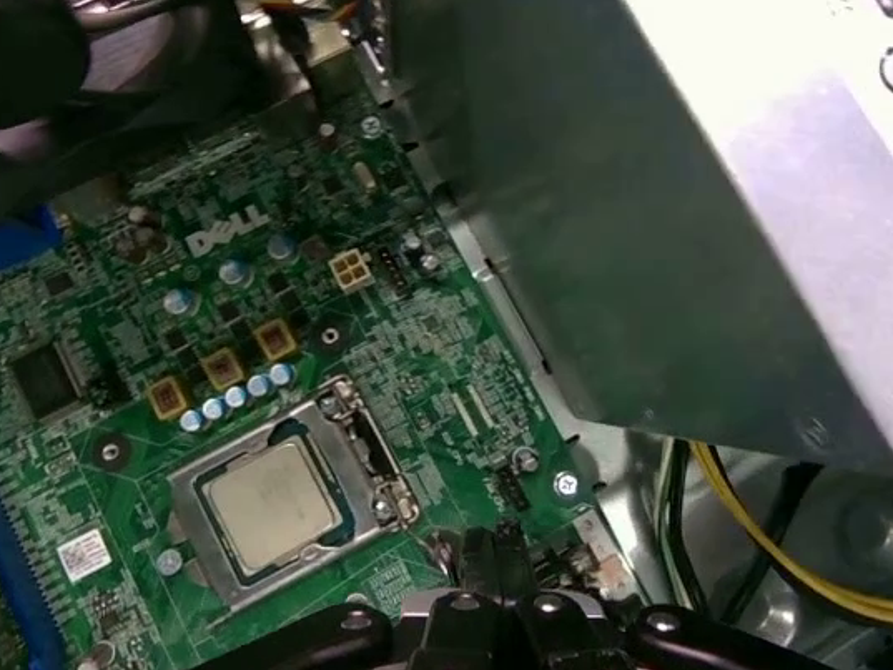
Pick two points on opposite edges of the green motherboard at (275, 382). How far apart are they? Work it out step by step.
True size ≈ 16.0 cm
Edge pixels: (1, 502), (483, 293)
Size in pixels = √((483 - 1)² + (502 - 293)²) = 525 px
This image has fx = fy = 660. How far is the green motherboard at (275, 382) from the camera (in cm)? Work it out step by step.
Depth = focal length · true size / size in pixels = 660 · 16.0 / 525 = 20.1 cm
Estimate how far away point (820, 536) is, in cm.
22.0
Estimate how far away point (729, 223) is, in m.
0.08
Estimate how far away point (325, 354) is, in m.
0.21
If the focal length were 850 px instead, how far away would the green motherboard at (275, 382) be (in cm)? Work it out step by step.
Depth = focal length · true size / size in pixels = 850 · 16.0 / 525 = 25.9 cm
